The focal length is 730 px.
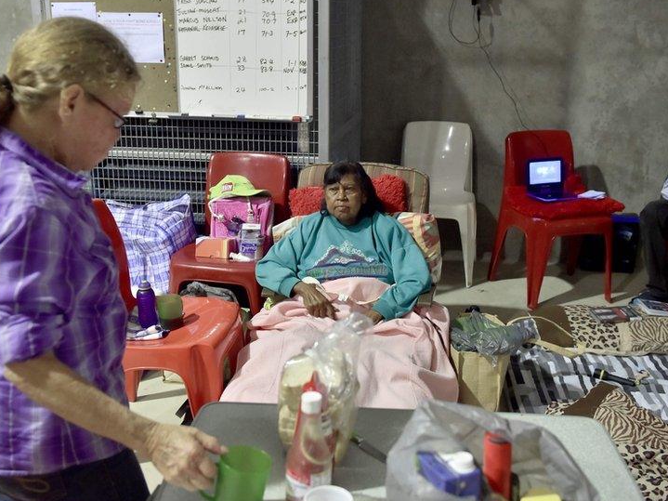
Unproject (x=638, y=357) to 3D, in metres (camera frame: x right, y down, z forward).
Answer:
(1.42, 0.50, 3.41)

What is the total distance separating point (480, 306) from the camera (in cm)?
419

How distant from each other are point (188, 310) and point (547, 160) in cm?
258

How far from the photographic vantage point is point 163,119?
3.92m

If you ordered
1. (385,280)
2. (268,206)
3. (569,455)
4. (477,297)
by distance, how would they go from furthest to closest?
(477,297), (268,206), (385,280), (569,455)

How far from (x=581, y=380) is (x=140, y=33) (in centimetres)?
271

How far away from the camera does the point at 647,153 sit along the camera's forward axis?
4785mm

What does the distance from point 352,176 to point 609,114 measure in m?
2.52

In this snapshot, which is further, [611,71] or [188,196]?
[611,71]

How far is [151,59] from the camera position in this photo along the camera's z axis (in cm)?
374

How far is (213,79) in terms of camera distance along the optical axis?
3.73 meters

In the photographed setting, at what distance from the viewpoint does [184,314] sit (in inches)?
112

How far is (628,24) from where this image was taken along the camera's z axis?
15.0ft

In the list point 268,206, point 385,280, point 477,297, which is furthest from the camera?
point 477,297

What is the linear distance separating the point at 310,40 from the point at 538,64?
1842 millimetres

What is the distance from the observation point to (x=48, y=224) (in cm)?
115

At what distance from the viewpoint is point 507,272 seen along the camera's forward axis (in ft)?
15.8

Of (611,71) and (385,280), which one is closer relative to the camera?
(385,280)

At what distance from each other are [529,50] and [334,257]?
96.7 inches

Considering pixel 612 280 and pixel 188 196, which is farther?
pixel 612 280

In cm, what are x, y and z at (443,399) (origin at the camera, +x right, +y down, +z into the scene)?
(38, 51, 252)

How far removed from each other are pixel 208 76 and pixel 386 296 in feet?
5.30

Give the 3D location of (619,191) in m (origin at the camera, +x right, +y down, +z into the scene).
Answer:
(1.92, -0.39, 4.89)
